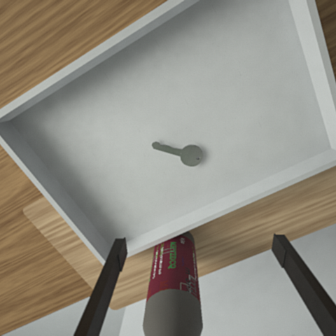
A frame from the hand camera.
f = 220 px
**Question:** Please verify whether the lens is less than 0.5 metres from the key near (184,153). Return a boolean.
**Answer:** true

**Question:** What's the as-the-crow-flies distance from the bottle near (174,290) to the key near (184,153)?
**Answer:** 0.130 metres

**Question:** Which one's further back, the tray near (179,97) or the point at (56,326)?
**Answer:** the point at (56,326)

**Question:** Is the gap between the camera and the bottle near (174,290) smaller than 0.08 metres? Return a boolean.
**Answer:** false

**Question:** Work out whether the point at (326,39) or the point at (11,130) is the more distant one.
**Answer:** the point at (11,130)

**Question:** Distance of the point at (170,133) from the lens?
**Answer:** 0.228 metres

**Question:** Measure the straight-line distance from the point at (56,326) to the tray near (179,97).
**Answer:** 1.977 metres

**Question:** Can you tell how far the point at (118,75) is from the camera?
**Answer:** 0.211 metres

